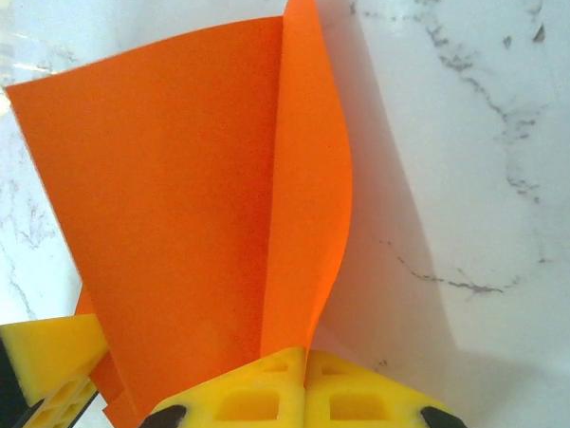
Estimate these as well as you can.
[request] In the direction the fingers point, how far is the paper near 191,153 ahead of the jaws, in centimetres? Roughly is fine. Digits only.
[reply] 3
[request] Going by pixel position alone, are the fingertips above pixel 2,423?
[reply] yes
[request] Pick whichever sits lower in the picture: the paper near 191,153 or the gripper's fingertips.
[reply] the gripper's fingertips
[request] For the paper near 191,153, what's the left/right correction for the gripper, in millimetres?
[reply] 31 left
